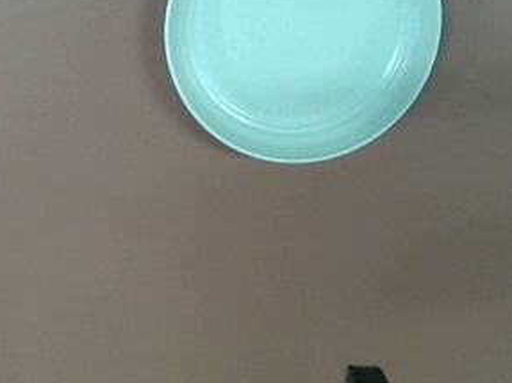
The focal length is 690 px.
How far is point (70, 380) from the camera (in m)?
0.618
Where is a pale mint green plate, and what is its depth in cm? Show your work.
Location: (305, 2)
Edge pixels: (166, 24), (439, 24)
Size in pixels = 439 - 166 = 273 px
Real size ≈ 19.8 cm
Depth = focal length · real size / size in pixels = 690 · 19.8 / 273 = 50.0 cm
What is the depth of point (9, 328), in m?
0.597
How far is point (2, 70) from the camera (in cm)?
52.2
